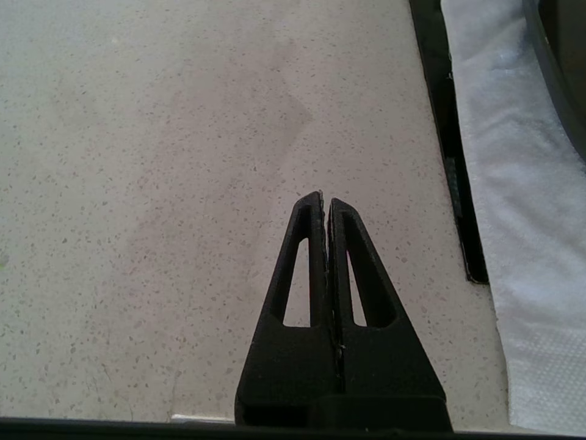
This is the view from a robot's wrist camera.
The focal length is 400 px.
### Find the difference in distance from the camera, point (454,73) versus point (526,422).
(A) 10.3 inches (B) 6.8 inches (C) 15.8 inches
B

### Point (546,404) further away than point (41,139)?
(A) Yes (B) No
B

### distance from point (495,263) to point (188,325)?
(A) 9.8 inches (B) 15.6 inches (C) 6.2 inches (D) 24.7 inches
A

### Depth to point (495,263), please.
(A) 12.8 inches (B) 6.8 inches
A

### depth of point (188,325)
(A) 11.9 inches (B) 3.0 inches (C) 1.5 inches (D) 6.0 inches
A

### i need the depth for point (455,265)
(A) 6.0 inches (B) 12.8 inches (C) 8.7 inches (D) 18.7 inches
B

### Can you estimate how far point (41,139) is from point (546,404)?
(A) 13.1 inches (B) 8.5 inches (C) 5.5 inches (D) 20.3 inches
D

